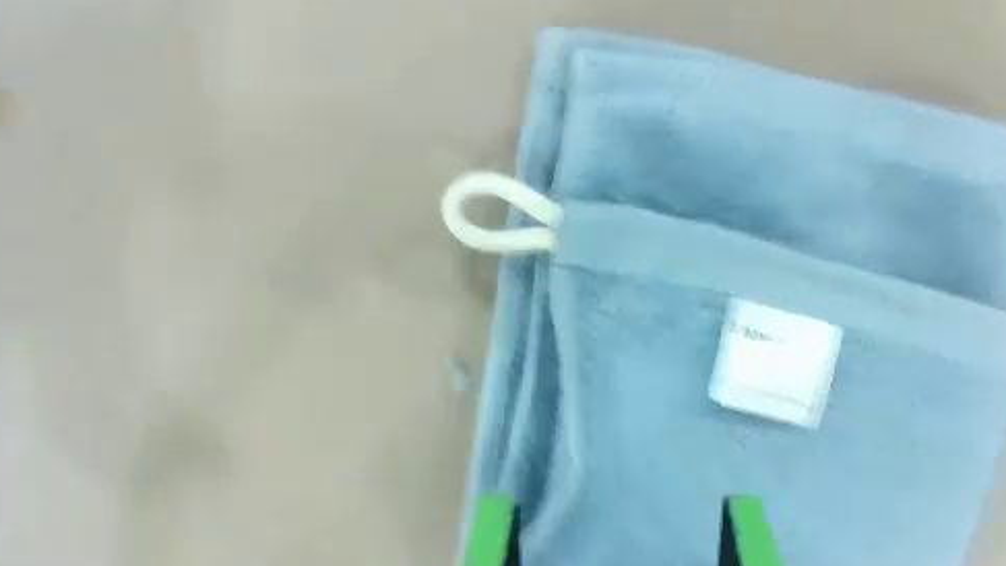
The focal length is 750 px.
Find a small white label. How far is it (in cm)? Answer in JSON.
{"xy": [773, 362], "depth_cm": 21.5}
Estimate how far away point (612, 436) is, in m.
0.221
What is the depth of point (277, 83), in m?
0.215
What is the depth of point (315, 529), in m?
0.244
